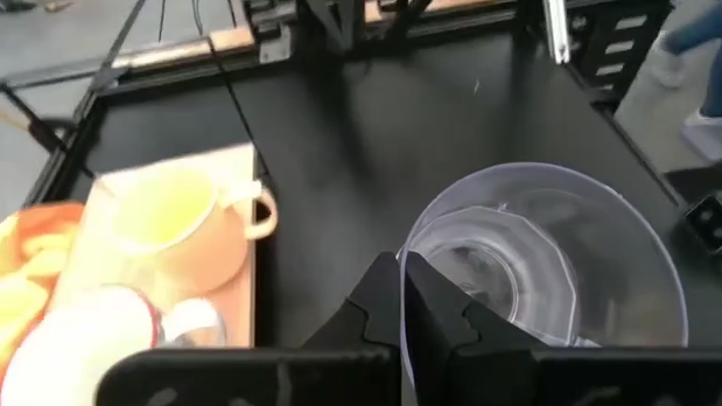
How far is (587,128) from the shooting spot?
42.6 centimetres

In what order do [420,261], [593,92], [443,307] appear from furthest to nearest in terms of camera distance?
[593,92]
[420,261]
[443,307]

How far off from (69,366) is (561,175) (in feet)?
0.84

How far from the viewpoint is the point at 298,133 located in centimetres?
48.1

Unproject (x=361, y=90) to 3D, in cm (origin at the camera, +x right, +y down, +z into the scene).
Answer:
(0.0, -15.3, 51.4)

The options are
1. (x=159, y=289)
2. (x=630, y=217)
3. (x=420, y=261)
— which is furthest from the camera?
(x=159, y=289)

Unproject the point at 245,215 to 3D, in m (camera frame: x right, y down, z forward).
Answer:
(-0.109, 0.012, 0.359)

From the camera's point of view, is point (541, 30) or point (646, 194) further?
point (541, 30)

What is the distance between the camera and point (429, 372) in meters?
0.07

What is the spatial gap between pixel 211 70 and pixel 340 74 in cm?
20.1

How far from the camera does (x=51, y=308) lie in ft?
1.08

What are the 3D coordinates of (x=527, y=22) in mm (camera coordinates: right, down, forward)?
(243, -263, 548)

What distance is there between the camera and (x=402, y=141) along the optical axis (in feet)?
1.48

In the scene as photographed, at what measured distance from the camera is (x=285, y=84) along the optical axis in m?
0.54

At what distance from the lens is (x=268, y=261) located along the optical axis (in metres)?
0.38

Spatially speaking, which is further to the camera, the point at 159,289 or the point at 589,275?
the point at 159,289

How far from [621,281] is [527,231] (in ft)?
0.11

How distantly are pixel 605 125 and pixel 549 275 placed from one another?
14.75 inches

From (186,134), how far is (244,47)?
0.18m

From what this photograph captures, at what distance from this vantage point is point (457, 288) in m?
0.08

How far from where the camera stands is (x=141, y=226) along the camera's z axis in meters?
0.28

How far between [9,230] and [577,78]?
65.2 cm

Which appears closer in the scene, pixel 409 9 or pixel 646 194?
pixel 646 194
